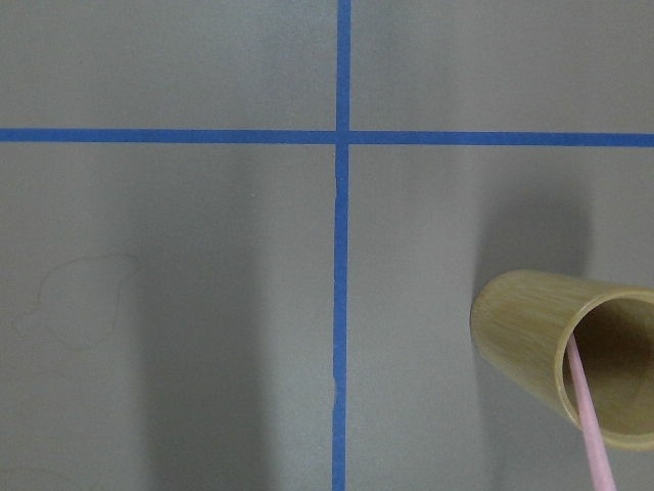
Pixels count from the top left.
1. How far is the point at <501, 414> from where the picture was taken (centimeters)? A rough figure will do. Reply in plain English.
The camera sees the point at <501, 414> at a depth of 36 cm.
2. Need depth of the point at <310, 41> from the camera. Report lengths in centimeters. A rough figure will do. Reply in plain English.
In this image, the depth of the point at <310, 41> is roughly 35 cm.
3. how far away is the point at <386, 239> from the camera in this shot
Report lengths in centimeters. A rough figure will do. Reply in plain English.
The distance from the camera to the point at <386, 239> is 36 cm.
4. So how far away from us is the point at <71, 462> in this picture (centimeters)? A rough figure will do. Reply in plain English.
From the look of it, the point at <71, 462> is 36 cm from the camera.
